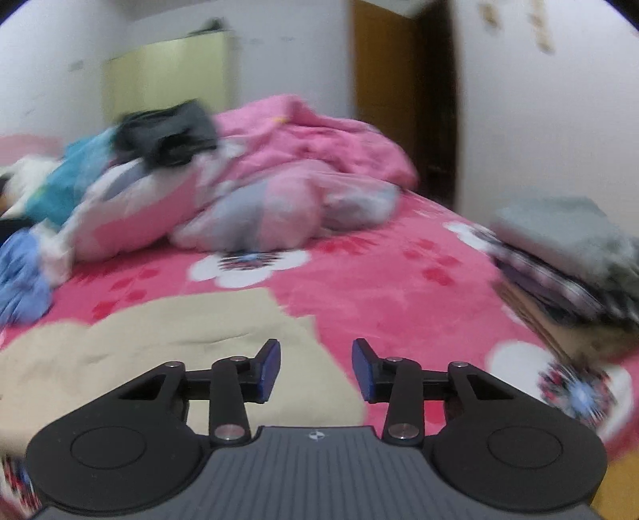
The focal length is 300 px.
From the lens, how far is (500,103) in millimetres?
1283

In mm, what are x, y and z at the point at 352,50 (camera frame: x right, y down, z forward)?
(275, -1789, 1877)

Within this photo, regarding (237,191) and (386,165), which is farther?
(386,165)

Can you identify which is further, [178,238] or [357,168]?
[357,168]

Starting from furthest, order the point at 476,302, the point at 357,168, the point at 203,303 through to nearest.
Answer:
the point at 357,168, the point at 476,302, the point at 203,303

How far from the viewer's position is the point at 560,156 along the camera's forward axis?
0.963m

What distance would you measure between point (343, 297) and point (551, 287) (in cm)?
29.8

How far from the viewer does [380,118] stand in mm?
2203

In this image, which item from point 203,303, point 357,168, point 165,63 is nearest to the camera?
point 203,303

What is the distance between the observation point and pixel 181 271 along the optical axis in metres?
0.564

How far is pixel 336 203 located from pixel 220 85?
1890 millimetres

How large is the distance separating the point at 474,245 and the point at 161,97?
229.6 centimetres

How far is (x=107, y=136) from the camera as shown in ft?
2.066

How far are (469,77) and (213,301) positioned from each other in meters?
2.109

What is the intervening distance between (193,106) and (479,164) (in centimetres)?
174.9

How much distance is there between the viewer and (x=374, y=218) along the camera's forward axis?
72.3cm

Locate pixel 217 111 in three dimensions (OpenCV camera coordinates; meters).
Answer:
(-0.761, -1.234, 1.912)

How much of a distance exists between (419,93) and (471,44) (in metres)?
0.976

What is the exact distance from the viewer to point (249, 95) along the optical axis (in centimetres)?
219.9

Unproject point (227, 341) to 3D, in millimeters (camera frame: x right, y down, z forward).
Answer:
(-96, 70, 301)

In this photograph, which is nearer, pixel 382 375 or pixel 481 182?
pixel 382 375

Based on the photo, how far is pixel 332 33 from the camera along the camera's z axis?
2.017 meters

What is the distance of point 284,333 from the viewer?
12.03 inches
